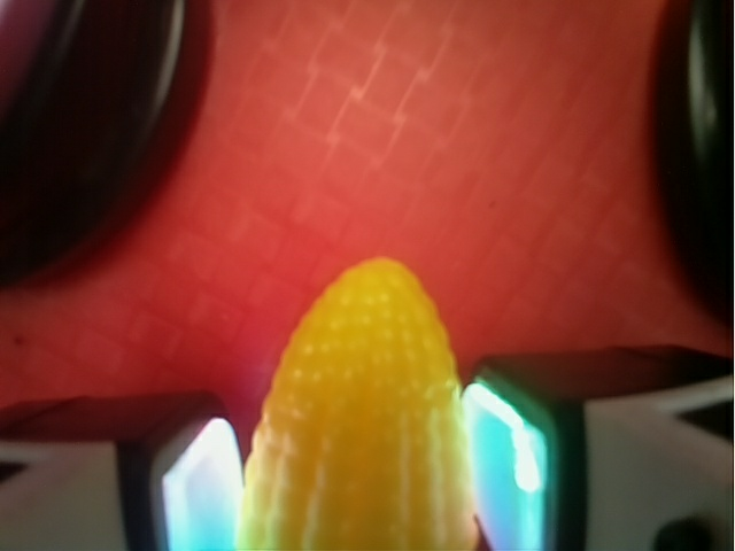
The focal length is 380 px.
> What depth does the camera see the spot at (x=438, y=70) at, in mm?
63mm
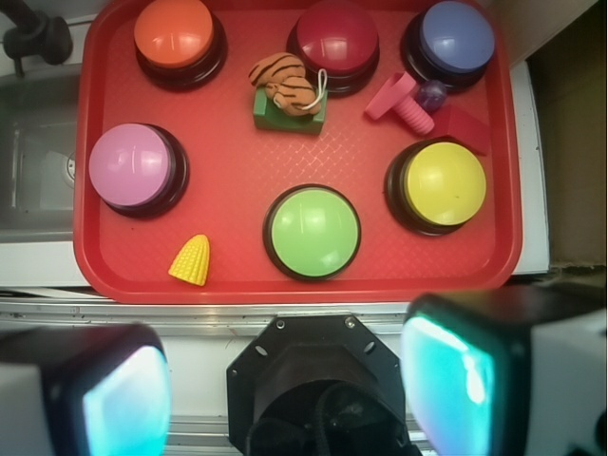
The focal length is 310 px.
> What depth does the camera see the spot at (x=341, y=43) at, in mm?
257mm
